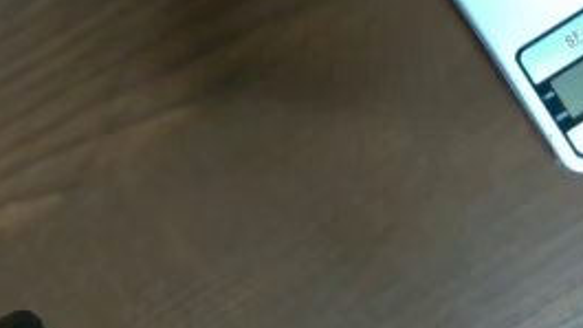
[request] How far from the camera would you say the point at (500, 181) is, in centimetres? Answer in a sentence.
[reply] From the lens, the point at (500, 181) is about 31.1 centimetres away.
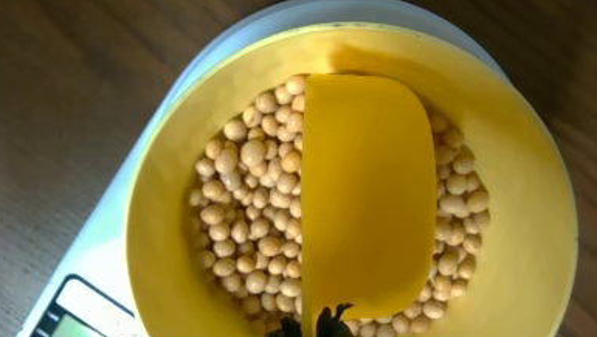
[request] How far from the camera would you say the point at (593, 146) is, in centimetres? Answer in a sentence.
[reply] From the lens, the point at (593, 146) is about 20.8 centimetres away.
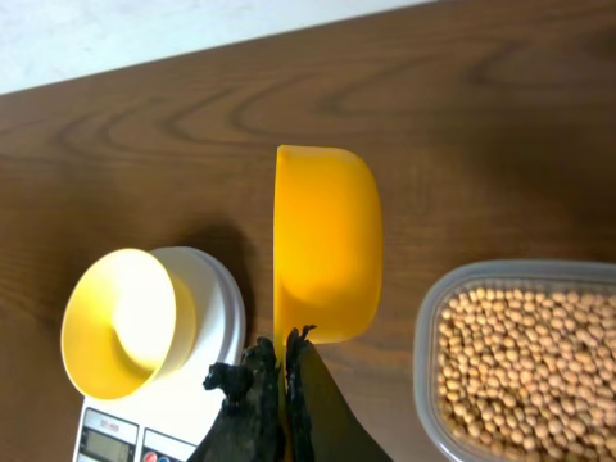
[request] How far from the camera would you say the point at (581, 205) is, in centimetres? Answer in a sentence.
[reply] From the lens, the point at (581, 205) is about 31.3 centimetres away.
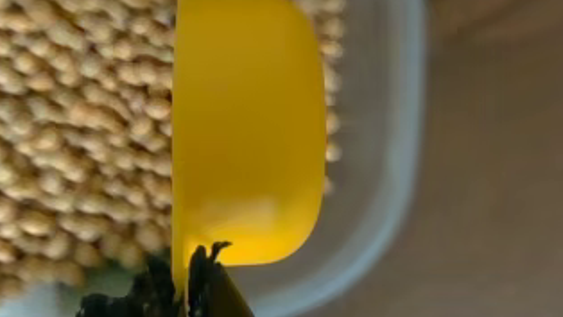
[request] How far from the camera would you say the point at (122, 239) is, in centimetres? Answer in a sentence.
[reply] From the lens, the point at (122, 239) is about 15.9 centimetres away.
